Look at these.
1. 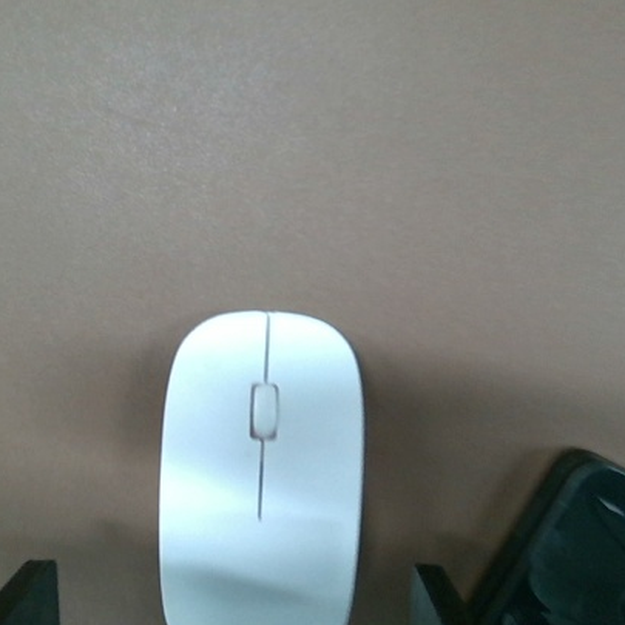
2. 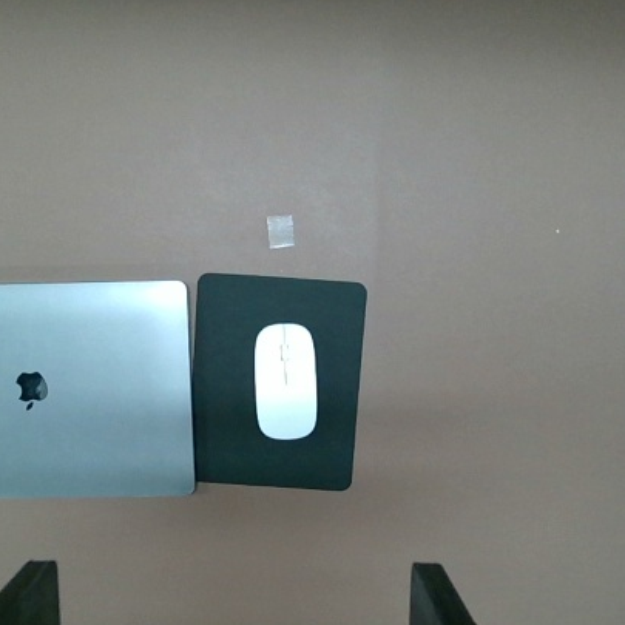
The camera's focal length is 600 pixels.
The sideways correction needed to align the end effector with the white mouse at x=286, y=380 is 2 cm to the right.
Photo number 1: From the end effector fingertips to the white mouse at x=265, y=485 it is 3 cm.
